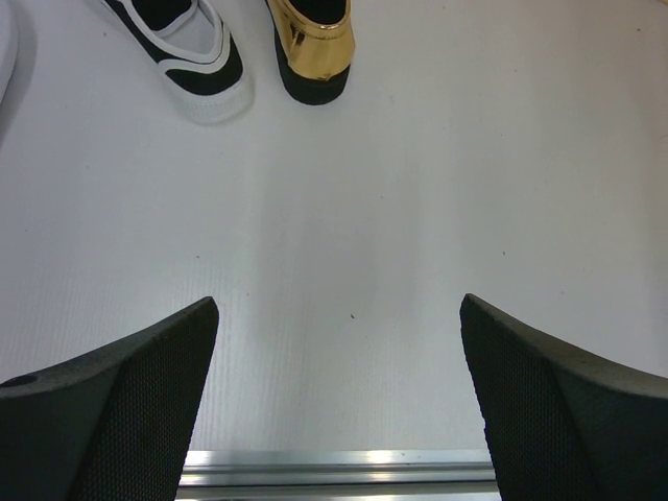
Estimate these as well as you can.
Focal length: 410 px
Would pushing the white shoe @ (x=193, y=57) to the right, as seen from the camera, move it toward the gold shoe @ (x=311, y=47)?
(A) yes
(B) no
(A) yes
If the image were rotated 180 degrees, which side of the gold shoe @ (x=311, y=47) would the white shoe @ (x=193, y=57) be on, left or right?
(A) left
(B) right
(B) right
